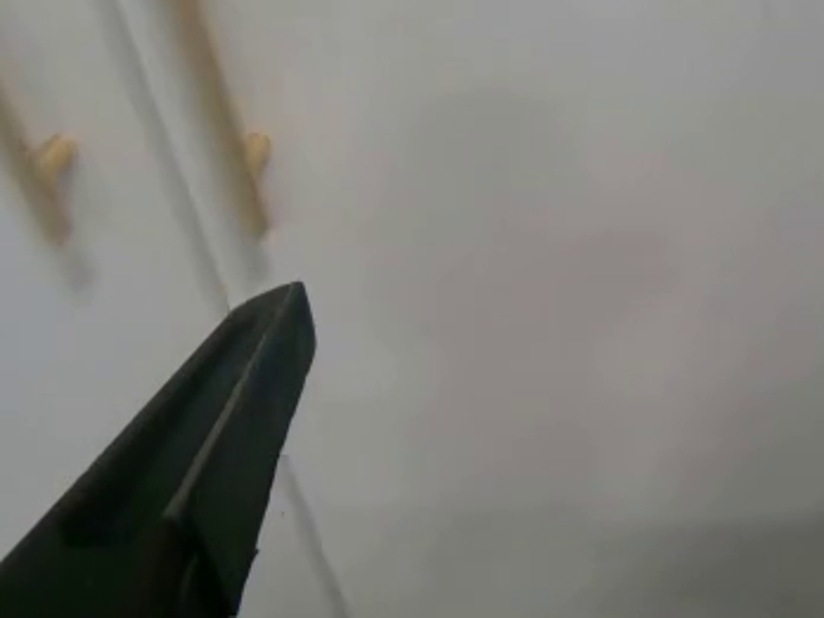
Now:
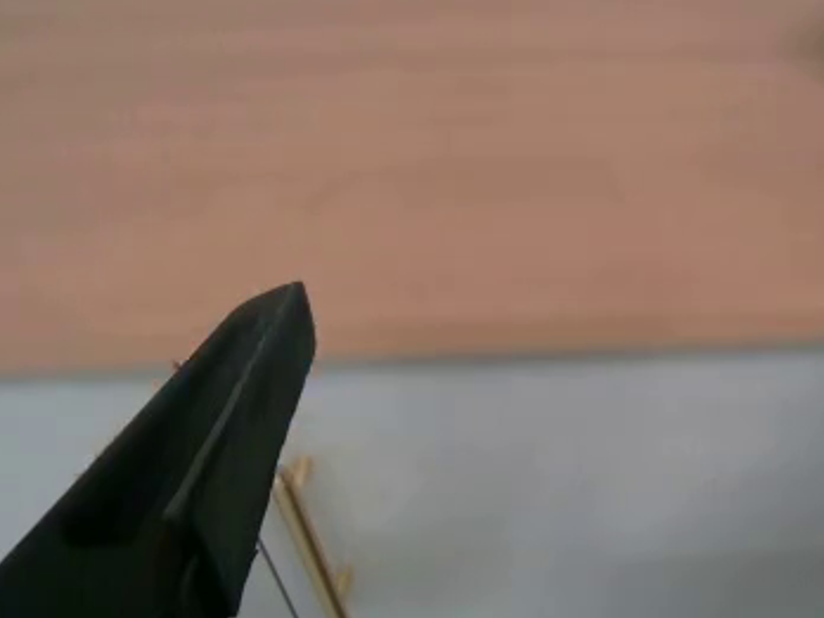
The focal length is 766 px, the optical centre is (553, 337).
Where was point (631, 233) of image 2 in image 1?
out of view
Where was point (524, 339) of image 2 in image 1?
out of view
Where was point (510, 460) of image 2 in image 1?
out of view
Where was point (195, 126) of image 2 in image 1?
out of view
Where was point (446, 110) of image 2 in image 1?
out of view
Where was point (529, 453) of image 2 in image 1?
out of view
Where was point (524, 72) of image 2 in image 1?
out of view
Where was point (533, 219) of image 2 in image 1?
out of view
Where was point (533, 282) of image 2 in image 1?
out of view
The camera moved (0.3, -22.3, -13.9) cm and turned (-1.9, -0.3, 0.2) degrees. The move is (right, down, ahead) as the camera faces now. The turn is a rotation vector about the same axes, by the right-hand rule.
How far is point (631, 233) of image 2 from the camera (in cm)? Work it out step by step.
Same point in image 1: out of view, so can't triangulate
Estimated depth: about 32.5 cm
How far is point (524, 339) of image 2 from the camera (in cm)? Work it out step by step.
Same point in image 1: out of view, so can't triangulate
Estimated depth: about 28.5 cm
